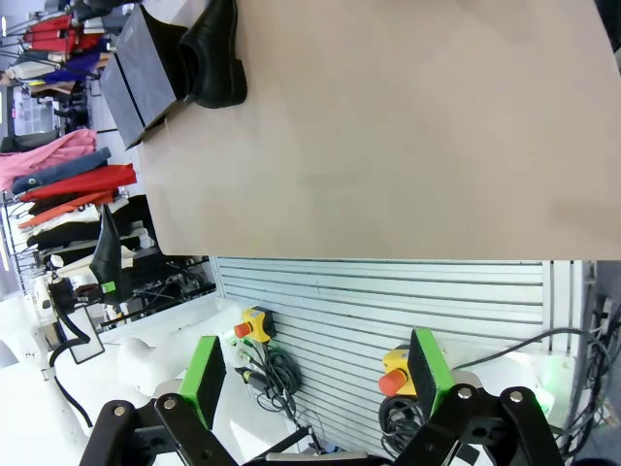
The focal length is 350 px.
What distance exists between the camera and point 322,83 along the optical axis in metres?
0.44

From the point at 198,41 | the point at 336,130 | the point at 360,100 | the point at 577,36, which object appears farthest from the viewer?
the point at 198,41

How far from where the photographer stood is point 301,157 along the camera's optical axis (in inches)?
19.91

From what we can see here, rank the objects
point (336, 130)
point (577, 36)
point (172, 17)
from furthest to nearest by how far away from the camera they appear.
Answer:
point (172, 17), point (336, 130), point (577, 36)

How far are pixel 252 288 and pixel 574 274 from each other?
81.6 centimetres

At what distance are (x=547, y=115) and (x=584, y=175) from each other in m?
0.06

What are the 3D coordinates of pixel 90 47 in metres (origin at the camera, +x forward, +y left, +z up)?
(2.560, 2.120, 1.854)

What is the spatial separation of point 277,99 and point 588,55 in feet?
1.39

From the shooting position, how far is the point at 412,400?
2.051 feet

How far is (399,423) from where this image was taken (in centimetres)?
65.1

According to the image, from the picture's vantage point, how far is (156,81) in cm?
64.2

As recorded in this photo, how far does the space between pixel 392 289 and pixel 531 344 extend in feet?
0.87

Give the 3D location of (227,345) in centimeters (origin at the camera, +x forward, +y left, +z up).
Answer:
(100.3, 24.9, -31.6)

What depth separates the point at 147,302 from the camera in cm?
358.5

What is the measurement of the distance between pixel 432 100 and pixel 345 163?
0.15 meters

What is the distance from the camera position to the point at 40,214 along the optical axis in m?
1.58

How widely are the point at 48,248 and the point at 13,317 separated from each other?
1.29 metres

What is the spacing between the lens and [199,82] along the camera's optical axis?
507 millimetres

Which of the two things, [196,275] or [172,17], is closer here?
[172,17]

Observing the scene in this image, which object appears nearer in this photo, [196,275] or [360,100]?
[360,100]

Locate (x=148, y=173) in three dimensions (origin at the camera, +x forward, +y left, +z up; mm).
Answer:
(1015, 508, 208)

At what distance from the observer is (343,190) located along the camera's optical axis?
1.519 ft

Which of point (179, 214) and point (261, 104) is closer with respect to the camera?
point (261, 104)
